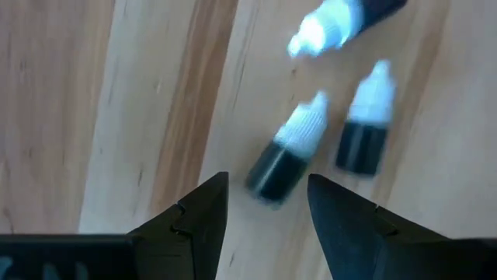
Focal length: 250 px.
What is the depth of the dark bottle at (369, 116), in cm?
10.1
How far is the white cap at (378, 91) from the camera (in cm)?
10.1
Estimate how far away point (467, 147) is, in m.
0.14
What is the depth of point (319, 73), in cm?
11.5
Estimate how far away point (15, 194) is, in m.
0.10
